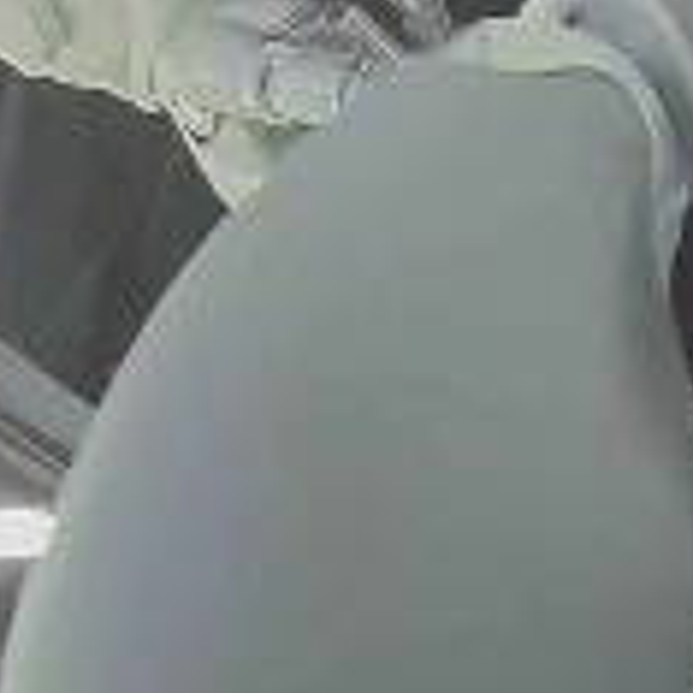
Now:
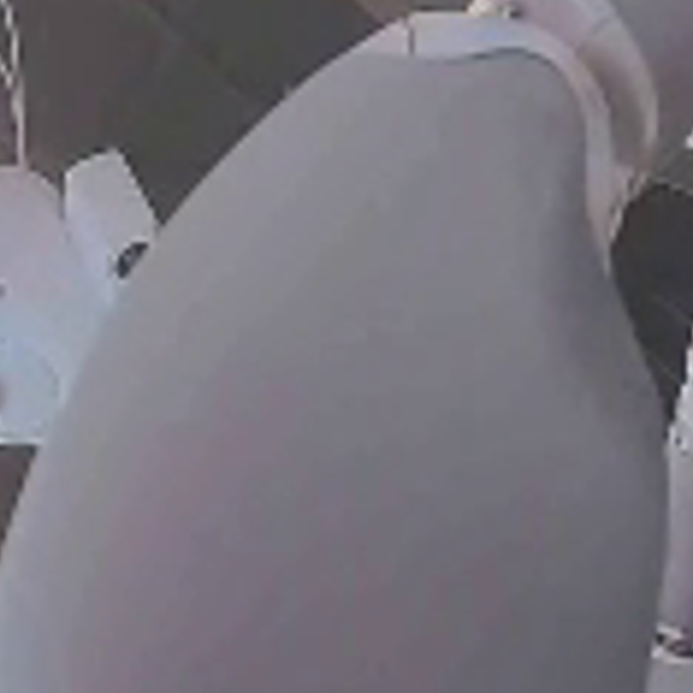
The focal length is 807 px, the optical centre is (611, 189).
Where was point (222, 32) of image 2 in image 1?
out of view
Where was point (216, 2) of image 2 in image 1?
out of view
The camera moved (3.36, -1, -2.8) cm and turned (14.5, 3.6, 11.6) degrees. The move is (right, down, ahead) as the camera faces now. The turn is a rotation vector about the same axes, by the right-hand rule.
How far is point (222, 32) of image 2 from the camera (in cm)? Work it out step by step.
Match in image 1: out of view, so can't triangulate
Depth ≈ 100.8 cm
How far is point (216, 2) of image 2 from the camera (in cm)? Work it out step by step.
Match in image 1: out of view, so can't triangulate
Depth ≈ 99.8 cm
